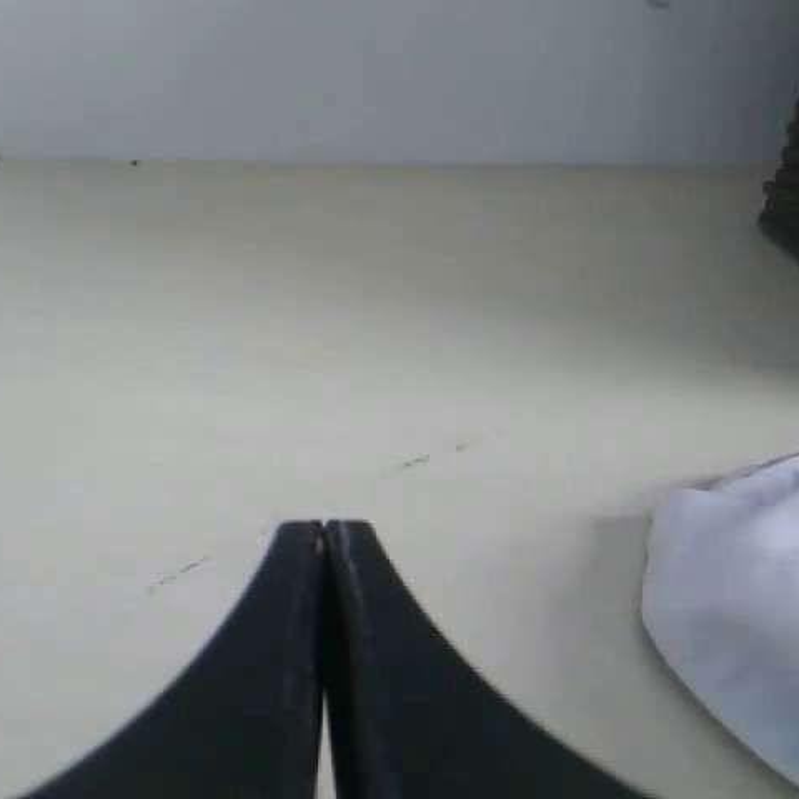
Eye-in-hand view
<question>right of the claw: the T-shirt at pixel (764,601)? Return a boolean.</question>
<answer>True</answer>
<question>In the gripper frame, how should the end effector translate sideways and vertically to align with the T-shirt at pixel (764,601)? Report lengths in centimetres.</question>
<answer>16 centimetres right and 12 centimetres down.</answer>
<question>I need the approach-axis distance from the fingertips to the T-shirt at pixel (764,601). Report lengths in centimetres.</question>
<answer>15 centimetres.</answer>
